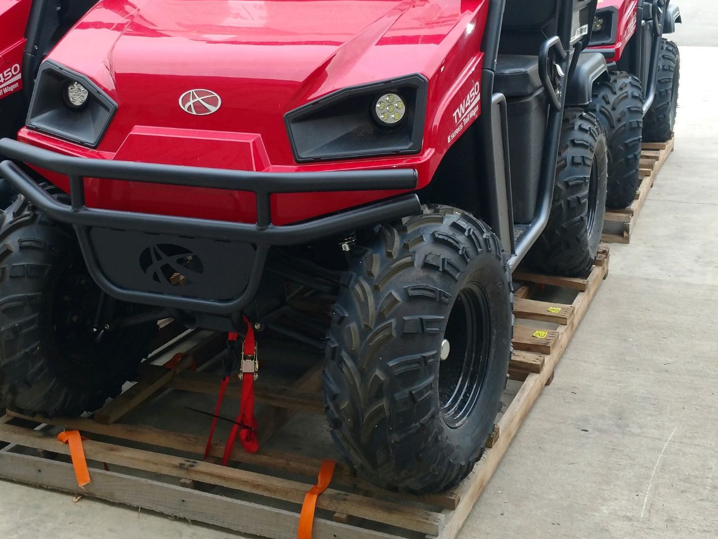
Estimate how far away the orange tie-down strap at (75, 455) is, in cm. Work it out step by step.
Edge pixels: (63, 430), (87, 486)
Actual span ~ 19.2 cm
Span in the image = sqrt((87 - 63)**2 + (486 - 430)**2) = 61 px
Focal length ~ 1030 px
Depth = focal length * actual span / span in the image = 1030 * 19.2 / 61 = 324.2 cm
